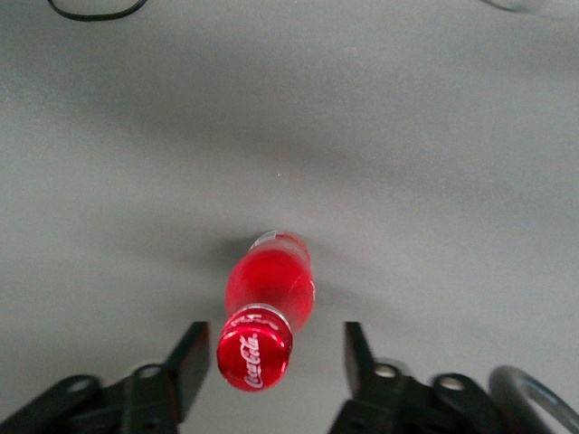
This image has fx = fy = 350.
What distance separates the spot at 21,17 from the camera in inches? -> The distance between the lens and the spot at 21,17 is 11.4 inches.
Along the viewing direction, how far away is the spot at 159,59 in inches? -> The picture puts the spot at 159,59 at a depth of 11.5 inches.
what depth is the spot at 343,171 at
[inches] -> The camera sees the spot at 343,171 at a depth of 11.8 inches.
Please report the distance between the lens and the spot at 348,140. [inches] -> From the viewpoint of this photo, the spot at 348,140 is 11.7 inches away.
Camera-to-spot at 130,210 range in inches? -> As far as I can tell, the spot at 130,210 is 11.8 inches from the camera.
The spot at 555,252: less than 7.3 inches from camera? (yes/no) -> no
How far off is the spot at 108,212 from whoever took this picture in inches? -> The distance from the camera to the spot at 108,212 is 11.8 inches.
